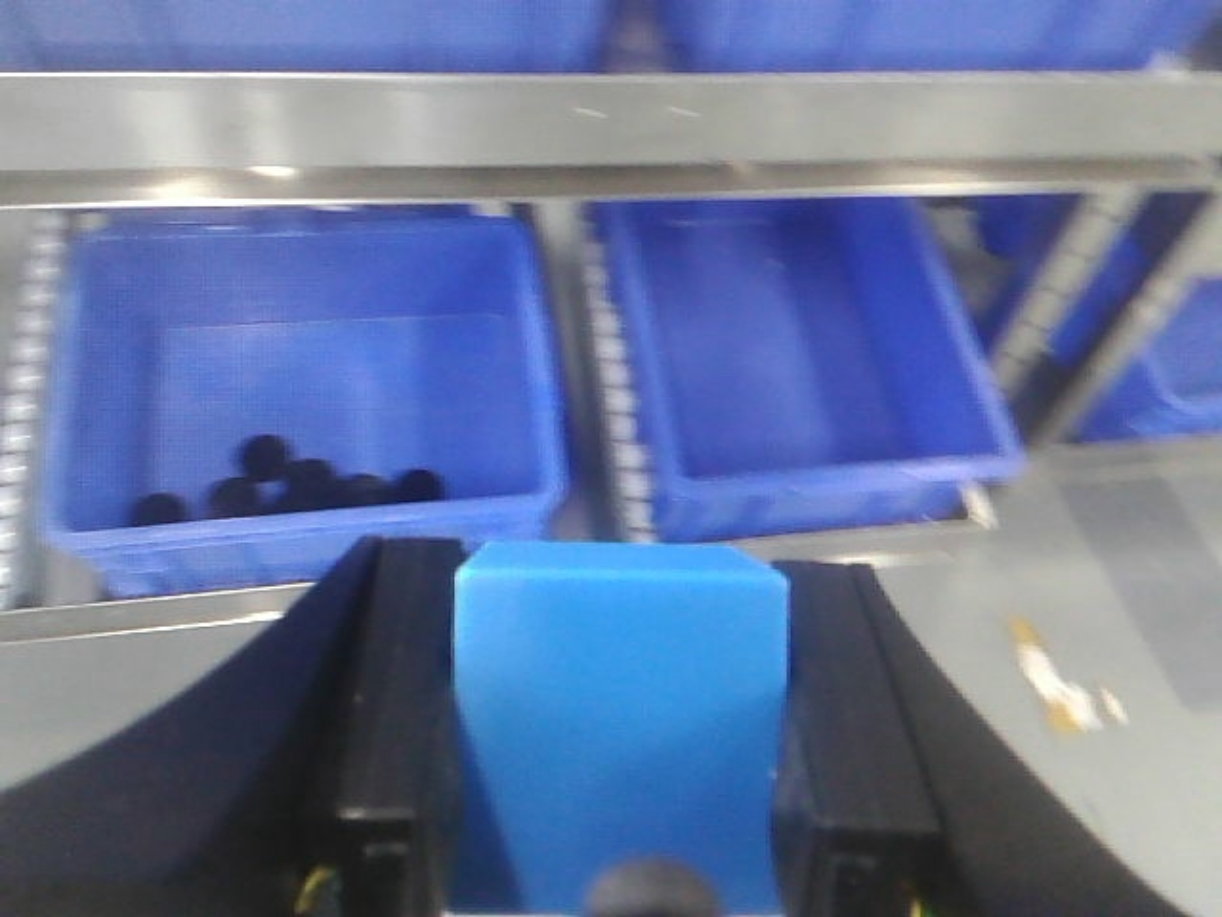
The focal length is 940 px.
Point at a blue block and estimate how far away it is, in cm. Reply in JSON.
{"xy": [621, 667], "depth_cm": 9.7}
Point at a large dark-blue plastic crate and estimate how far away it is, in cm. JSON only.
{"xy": [384, 342], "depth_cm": 106.2}
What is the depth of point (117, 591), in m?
0.885
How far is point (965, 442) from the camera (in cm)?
96.3
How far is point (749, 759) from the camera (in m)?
0.099
